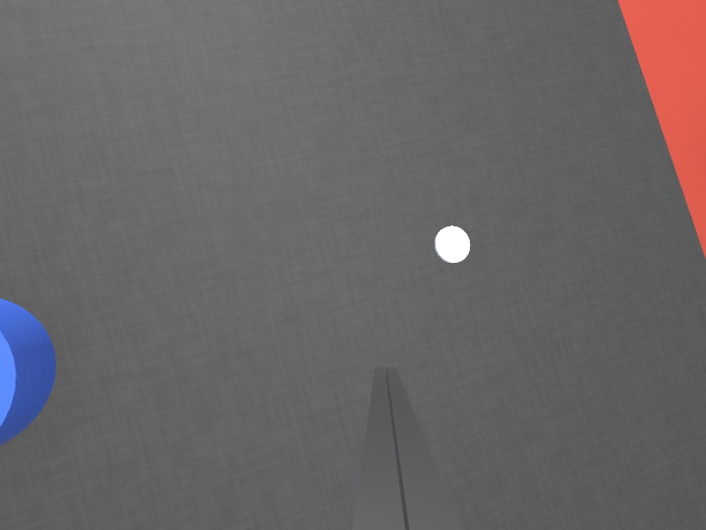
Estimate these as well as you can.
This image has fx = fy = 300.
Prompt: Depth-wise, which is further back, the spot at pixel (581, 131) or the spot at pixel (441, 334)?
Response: The spot at pixel (581, 131)

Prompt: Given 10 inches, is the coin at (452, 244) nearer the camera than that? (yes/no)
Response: Yes

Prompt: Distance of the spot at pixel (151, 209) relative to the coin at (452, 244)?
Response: 6.2 inches

